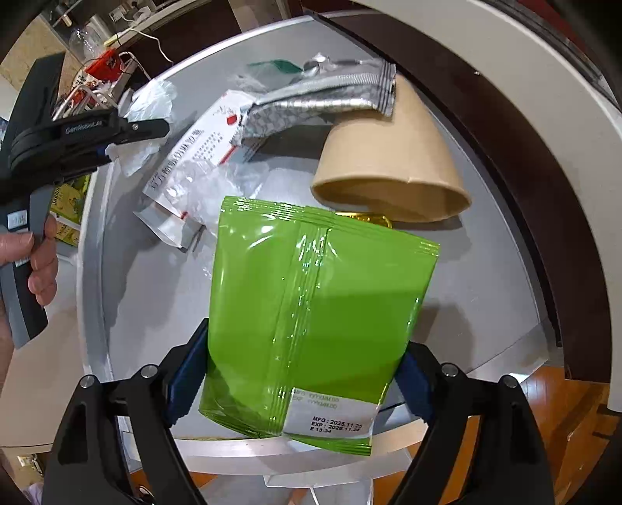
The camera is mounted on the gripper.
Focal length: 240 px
The green foil pouch near x=315, y=311 has a depth from the camera of 8.6 cm.
The camera is separated from pixel x=190, y=297 by 15.3 cm.
A string stretched from the tissue near x=152, y=105 to the white medicine box near x=202, y=152 would measure 7.0 cm.
In camera coordinates, pixel x=162, y=339 has a depth of 14.9 cm.
The camera is separated from the tan paper cup near x=393, y=163 by 9.3 cm.
Of the silver foil packet near x=323, y=101 and the tissue near x=152, y=105, the more remote from the camera is the tissue.
Seen from the camera, pixel x=495, y=287 lies at a depth of 11.4 cm.
